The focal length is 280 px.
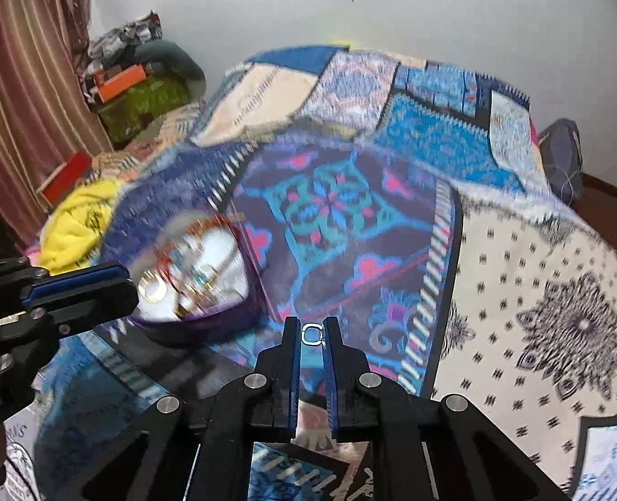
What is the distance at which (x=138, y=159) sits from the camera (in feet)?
2.750

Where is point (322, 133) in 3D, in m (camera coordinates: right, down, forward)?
(0.018, -0.148, 0.331)

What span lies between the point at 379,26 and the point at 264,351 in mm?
1446

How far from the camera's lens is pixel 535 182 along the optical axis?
1.183 ft

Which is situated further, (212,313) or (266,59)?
(266,59)

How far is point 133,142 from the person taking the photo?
3.279 ft

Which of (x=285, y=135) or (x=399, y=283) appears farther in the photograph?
(x=285, y=135)

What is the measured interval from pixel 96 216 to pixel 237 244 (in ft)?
1.476

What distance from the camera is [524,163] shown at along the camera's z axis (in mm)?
416

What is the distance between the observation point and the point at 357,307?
184mm

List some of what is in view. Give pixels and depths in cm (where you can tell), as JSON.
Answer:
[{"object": "silver clasp", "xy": [313, 335]}, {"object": "patterned bedspread", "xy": [541, 276], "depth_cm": 16.3}]

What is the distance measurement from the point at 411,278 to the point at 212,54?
1.744 meters

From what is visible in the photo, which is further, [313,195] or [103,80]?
[103,80]

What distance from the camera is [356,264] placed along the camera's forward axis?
0.643 feet

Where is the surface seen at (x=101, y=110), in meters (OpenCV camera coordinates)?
(-1.276, -0.882, 1.208)

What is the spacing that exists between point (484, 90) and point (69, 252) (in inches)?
36.73

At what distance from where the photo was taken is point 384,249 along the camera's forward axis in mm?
197

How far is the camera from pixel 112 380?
0.480 feet
